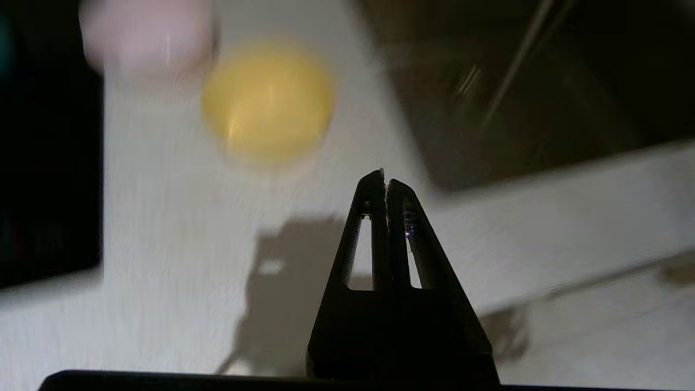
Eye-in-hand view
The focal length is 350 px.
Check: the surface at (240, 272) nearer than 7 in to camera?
no
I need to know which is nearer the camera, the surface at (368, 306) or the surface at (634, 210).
the surface at (368, 306)
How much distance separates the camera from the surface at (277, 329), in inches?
about 10.8 in
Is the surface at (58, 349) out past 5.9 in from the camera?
yes
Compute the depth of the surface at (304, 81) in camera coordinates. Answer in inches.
about 13.8 in
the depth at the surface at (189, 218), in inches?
about 12.1 in
